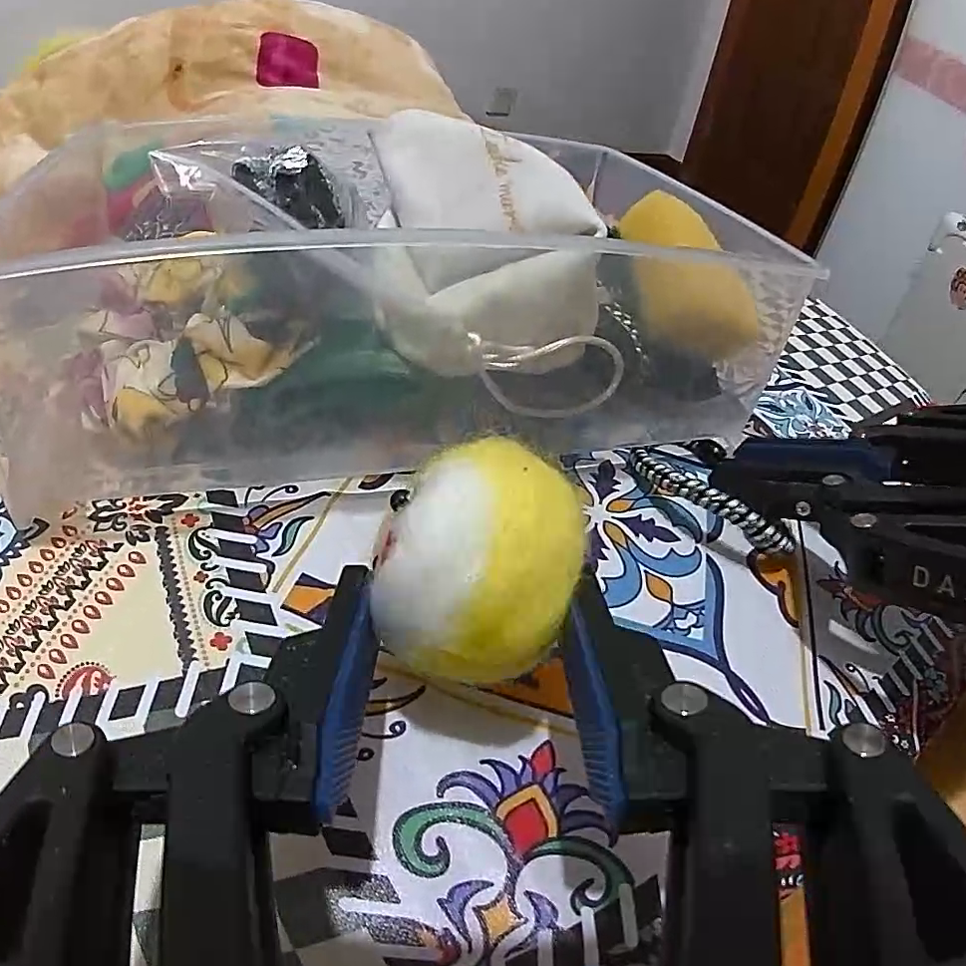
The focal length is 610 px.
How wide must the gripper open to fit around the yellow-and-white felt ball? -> Roughly 3.7 centimeters.
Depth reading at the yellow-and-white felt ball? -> I'd say 10.0 centimeters.
